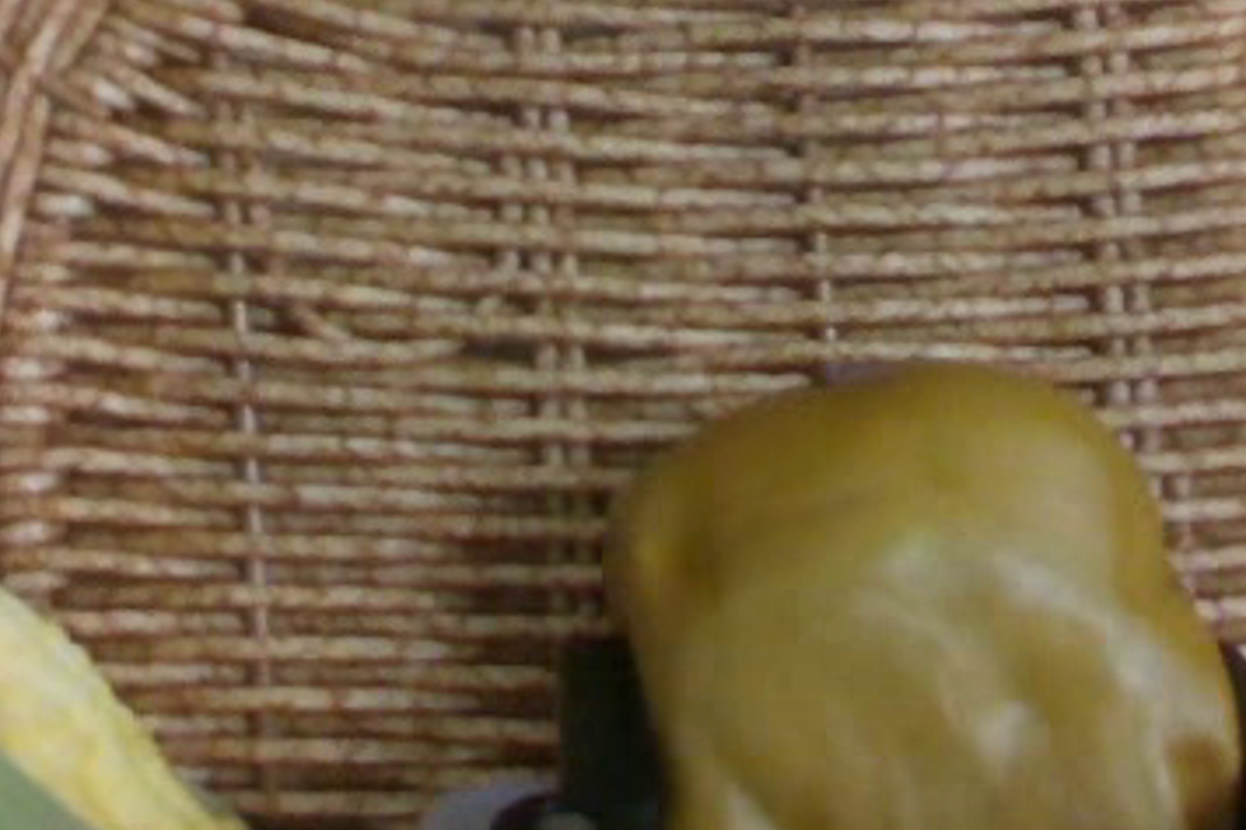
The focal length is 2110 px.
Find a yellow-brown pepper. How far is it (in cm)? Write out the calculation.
Pixel: (936, 716)
Edges: (652, 719), (1237, 719)
Size in the image = 1237 - 652 = 585 px
True size ≈ 4.3 cm
Depth = focal length * true size / size in the image = 2110 * 4.3 / 585 = 15.5 cm
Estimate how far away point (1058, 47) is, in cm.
22.5
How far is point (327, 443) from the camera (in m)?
0.223
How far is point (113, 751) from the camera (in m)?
0.190
